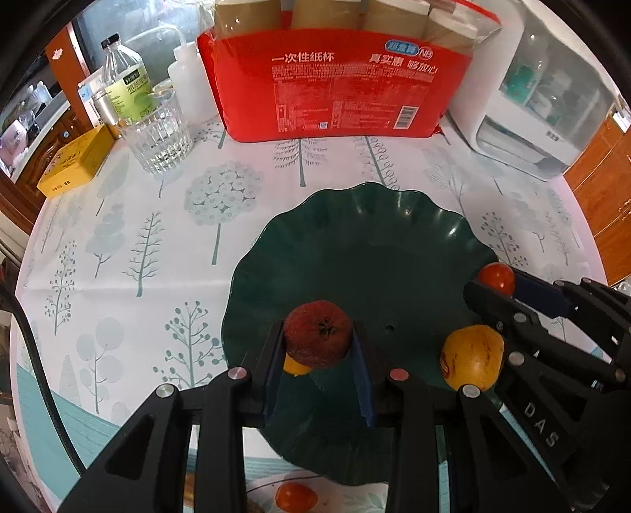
If the box drawn around the dark red fruit at (316,328) is expanded until it covers the bottle at (189,79) too, which vertical edge of the box stays where it was, the right or left one?
A: right
B: left
A
Would a hand coming straight in from the right edge of the frame pass the dark red fruit at (316,328)'s horizontal position before reaching the bottle at (189,79)'s?
A: yes
B: no
A
If a portrait-mode effect kept the foreground crisp and blurred the background, which of the dark red fruit at (316,328) or the bottle at (189,79) would end up sharper?
A: the bottle
B: the dark red fruit
B
